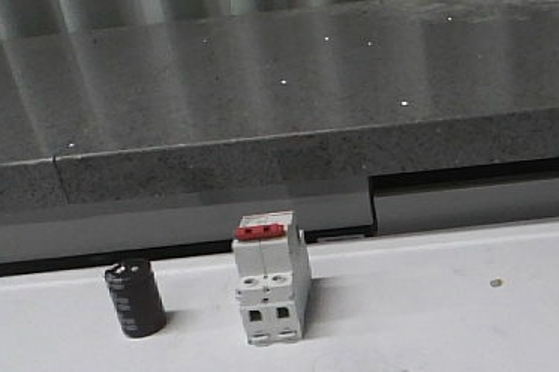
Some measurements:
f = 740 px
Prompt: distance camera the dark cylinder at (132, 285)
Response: Estimated at 48.0cm.

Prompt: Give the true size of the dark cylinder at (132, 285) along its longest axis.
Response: Estimated 5.1cm.

